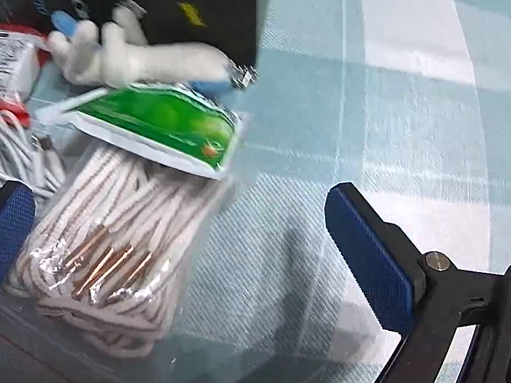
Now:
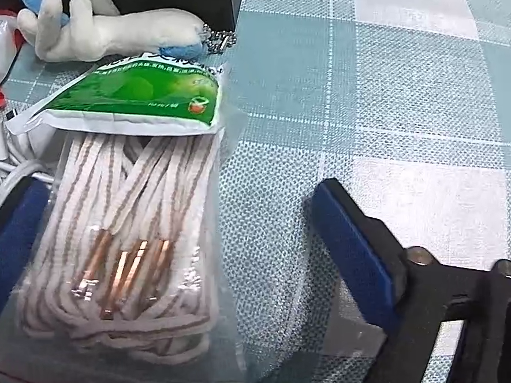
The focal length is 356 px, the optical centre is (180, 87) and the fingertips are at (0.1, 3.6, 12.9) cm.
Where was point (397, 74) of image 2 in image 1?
[400, 116]
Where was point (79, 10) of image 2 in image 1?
[112, 38]
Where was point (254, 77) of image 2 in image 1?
[271, 113]
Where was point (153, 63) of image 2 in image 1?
[181, 95]
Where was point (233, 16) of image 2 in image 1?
[255, 53]
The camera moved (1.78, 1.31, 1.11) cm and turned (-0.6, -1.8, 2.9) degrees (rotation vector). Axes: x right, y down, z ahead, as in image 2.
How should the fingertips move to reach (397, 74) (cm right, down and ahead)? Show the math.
In image 1: (400, 116)
Lens distortion: too large to triangulate
Estimated depth ≈ 13.9 cm
Right of the camera ≈ 9.8 cm
Down from the camera ≈ -0.6 cm
From the fingertips = (right, down, depth) - fingertips = (9.8, -0.6, 13.9) - (0.1, 3.6, 12.9) = (9.7, -4.2, 1.0) cm
Between the fingers? no
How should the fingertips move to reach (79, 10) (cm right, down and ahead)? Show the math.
In image 1: (112, 38)
Lens distortion: too large to triangulate
Estimated depth ≈ 15.5 cm
Right of the camera ≈ -4.6 cm
Down from the camera ≈ -3.5 cm
From the fingertips = (right, down, depth) - fingertips = (-4.6, -3.5, 15.5) - (0.1, 3.6, 12.9) = (-4.7, -7.1, 2.6) cm
Between the fingers? no
